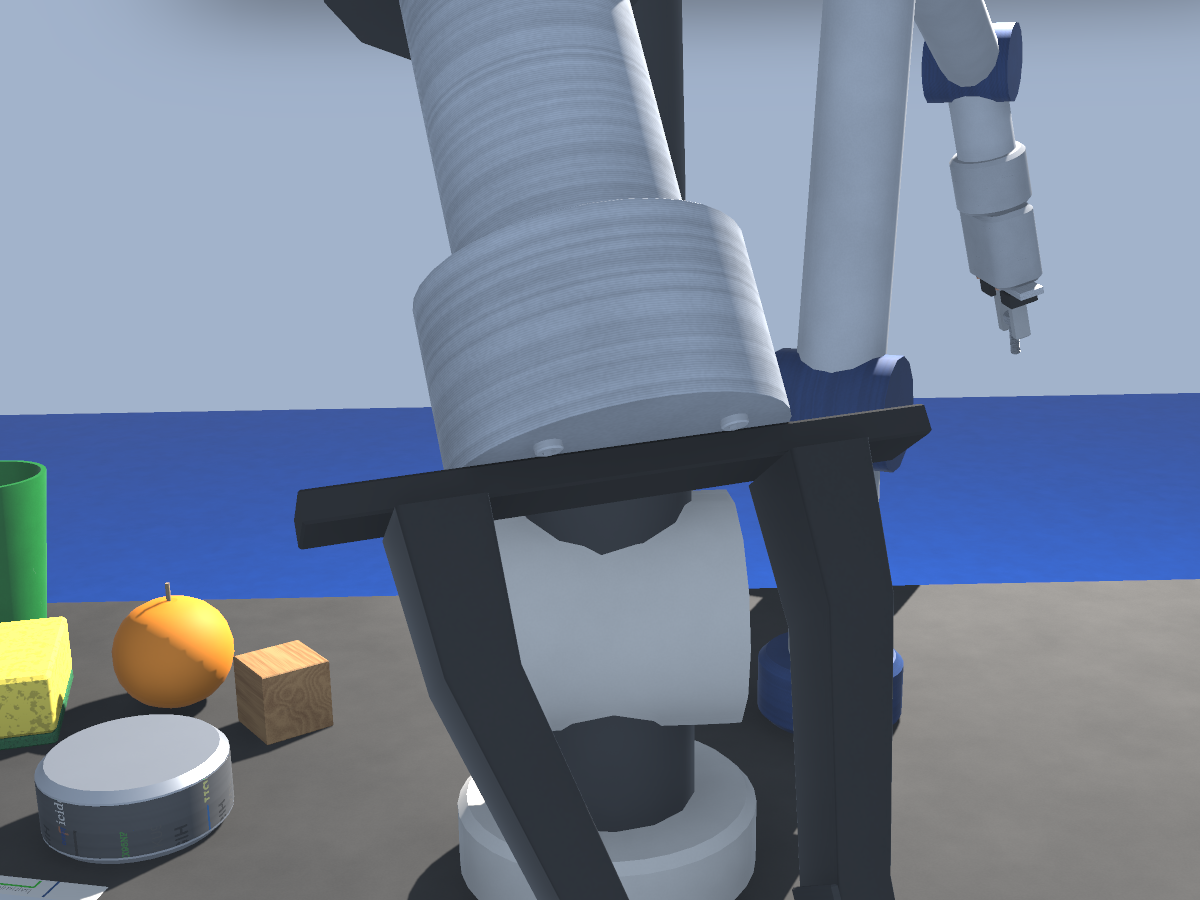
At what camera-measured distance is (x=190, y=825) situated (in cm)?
60.0

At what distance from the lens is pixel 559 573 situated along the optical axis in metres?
0.517

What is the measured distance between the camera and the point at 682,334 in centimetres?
22.1

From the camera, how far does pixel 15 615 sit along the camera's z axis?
81.6 cm

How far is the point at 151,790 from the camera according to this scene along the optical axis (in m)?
0.588

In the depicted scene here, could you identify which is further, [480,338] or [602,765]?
[602,765]

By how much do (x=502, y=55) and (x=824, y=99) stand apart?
0.453 meters

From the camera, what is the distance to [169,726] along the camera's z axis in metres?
0.645

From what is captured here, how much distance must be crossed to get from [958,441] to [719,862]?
416.0 cm

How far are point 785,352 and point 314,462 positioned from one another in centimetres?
383.5

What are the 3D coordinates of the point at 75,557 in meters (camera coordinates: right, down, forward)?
(-1.343, 0.275, 3.470)

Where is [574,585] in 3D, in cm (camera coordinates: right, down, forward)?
(-1.0, 5.2, 51.5)

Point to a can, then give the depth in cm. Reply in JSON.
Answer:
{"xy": [134, 788], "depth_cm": 58.6}

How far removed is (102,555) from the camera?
3483mm

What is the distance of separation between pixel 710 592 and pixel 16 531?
18.95 inches

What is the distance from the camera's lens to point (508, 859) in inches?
20.99

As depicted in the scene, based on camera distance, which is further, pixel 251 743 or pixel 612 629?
pixel 251 743

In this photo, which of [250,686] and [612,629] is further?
[250,686]
